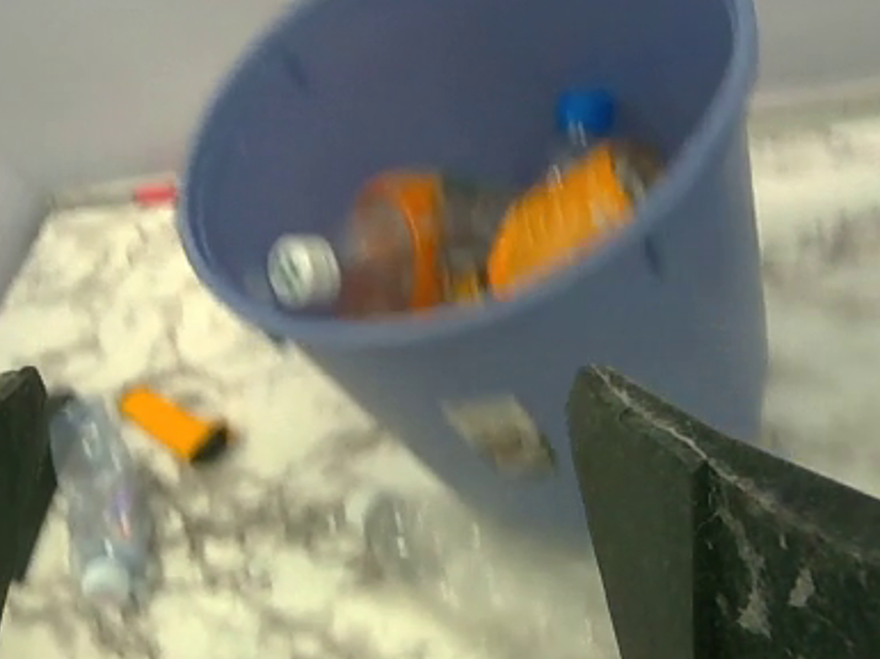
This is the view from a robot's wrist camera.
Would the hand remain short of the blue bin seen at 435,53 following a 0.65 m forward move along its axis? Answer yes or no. No.
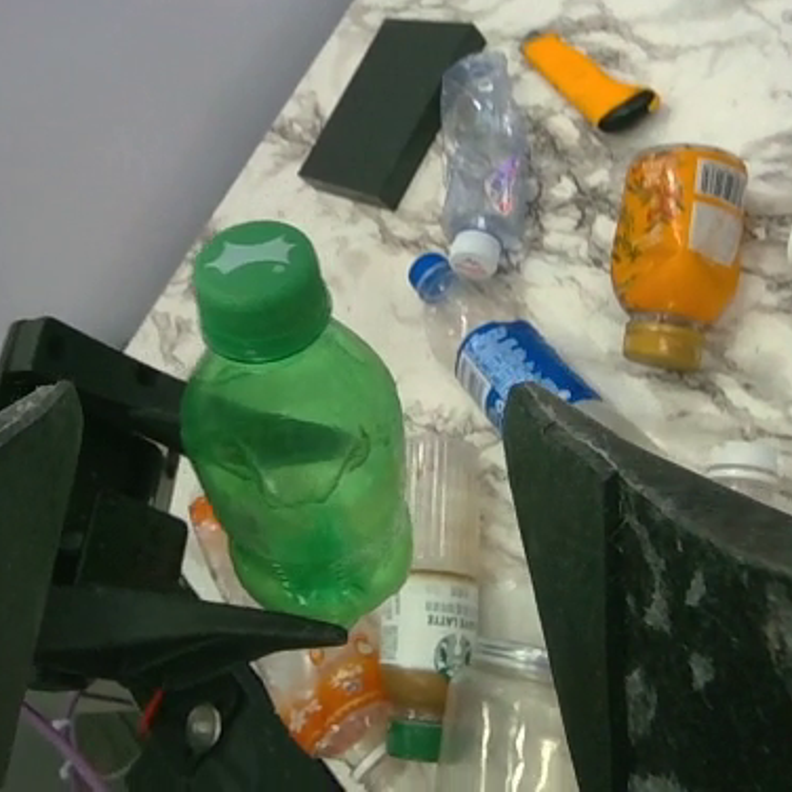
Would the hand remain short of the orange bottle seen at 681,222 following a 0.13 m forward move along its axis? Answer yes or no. Yes.
